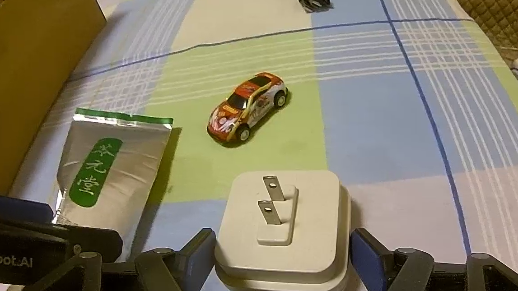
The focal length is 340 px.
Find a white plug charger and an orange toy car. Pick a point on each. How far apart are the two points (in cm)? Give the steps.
White plug charger: pixel (285, 217), depth ~ 13.5 cm
Orange toy car: pixel (249, 108), depth ~ 22.8 cm
Difference in the image plane ~ 6.1 cm
Depth difference = 22.8 - 13.5 = 9.3 cm
Total distance = sqrt(difference in the image plane**2 + depth difference**2) = sqrt(6.1**2 + 9.3**2) = 11.1 cm
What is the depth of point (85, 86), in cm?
32.2
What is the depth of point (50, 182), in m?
0.24
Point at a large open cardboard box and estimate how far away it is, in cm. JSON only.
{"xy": [5, 77], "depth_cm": 23.8}
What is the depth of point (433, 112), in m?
0.22
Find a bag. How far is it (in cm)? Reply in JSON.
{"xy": [109, 172], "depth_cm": 19.4}
